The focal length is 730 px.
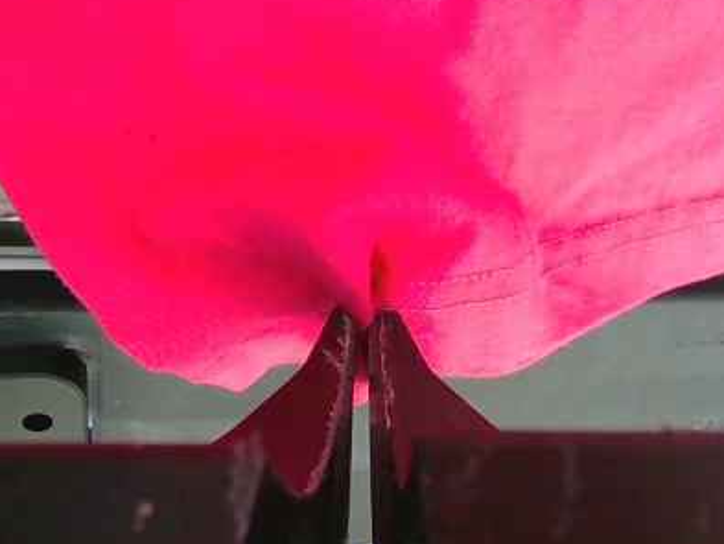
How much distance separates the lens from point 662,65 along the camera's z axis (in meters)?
0.15

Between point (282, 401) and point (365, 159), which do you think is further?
point (365, 159)

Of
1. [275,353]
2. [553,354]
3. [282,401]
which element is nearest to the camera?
[282,401]

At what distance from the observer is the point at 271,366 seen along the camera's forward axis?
0.551 ft

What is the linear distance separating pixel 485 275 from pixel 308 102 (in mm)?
60

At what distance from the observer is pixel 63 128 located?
4.89 inches

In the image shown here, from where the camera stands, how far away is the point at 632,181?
167mm

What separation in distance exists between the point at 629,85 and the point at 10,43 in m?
0.12

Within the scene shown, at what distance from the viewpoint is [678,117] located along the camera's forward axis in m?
0.16

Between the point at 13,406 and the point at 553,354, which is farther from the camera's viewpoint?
the point at 553,354

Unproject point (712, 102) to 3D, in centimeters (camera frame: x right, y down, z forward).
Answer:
(7.9, -3.8, 15.8)

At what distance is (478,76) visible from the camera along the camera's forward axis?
140 millimetres

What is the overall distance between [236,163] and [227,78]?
16 millimetres

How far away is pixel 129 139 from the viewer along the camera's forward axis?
0.13 meters

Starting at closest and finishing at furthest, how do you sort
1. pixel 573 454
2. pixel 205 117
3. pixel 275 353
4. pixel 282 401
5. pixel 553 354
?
1. pixel 573 454
2. pixel 282 401
3. pixel 205 117
4. pixel 275 353
5. pixel 553 354

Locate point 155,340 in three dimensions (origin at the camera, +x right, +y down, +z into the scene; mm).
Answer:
(-43, 14, 152)

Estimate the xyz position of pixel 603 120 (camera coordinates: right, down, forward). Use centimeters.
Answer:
(5.2, -3.3, 15.4)

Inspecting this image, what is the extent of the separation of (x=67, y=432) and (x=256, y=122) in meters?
0.09

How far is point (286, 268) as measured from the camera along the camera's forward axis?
0.14m

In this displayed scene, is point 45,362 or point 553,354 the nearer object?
point 45,362

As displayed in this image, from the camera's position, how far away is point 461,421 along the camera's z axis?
0.09m

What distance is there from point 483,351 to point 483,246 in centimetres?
3.2
